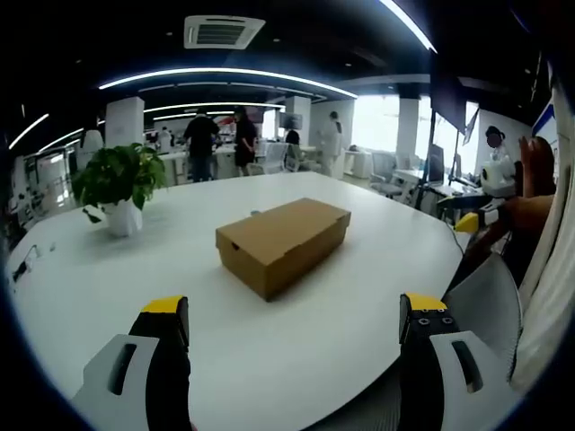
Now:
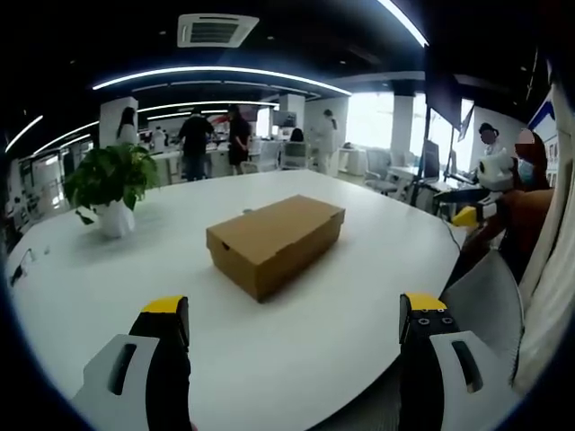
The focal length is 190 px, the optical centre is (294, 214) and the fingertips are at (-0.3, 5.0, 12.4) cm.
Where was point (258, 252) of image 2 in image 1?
[267, 252]
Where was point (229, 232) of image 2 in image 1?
[238, 232]
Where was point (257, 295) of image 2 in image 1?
[265, 295]
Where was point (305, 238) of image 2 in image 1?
[312, 240]
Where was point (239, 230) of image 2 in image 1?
[247, 231]
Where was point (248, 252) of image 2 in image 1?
[257, 253]
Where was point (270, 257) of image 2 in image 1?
[279, 257]
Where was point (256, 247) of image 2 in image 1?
[265, 248]
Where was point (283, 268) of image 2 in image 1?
[291, 269]
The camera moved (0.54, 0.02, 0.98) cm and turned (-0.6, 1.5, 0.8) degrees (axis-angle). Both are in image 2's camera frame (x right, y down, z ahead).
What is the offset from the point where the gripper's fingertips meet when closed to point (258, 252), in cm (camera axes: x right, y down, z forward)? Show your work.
Match in image 1: (267, 252)
Lens distortion: small
Without the rotation = (267, 252) rotated by (0.6, -1.5, -0.8) degrees = (262, 250)
Shift in x = 262 - 258 = 4 px, too small to triangulate
Depth by eye ~ 29.3 cm
Right of the camera ~ -5.7 cm
Down from the camera ~ 6.1 cm
Offset = (right, down, depth) - fingertips = (-5.7, 6.1, 29.3) - (-0.3, 5.0, 12.4) = (-5.4, 1.1, 16.9) cm
Between the fingers? no
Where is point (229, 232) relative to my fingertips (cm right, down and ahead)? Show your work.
Match in image 1: (238, 232)
Lens distortion: small
Without the rotation = (238, 232) rotated by (0.6, -1.5, -0.8) degrees = (233, 231)
Shift in x = 233 - 229 = 4 px, too small to triangulate
Depth by eye ~ 34.2 cm
Right of the camera ~ -12.1 cm
Down from the camera ~ 3.4 cm
Offset = (right, down, depth) - fingertips = (-12.1, 3.4, 34.2) - (-0.3, 5.0, 12.4) = (-11.8, -1.6, 21.8) cm
Between the fingers? no
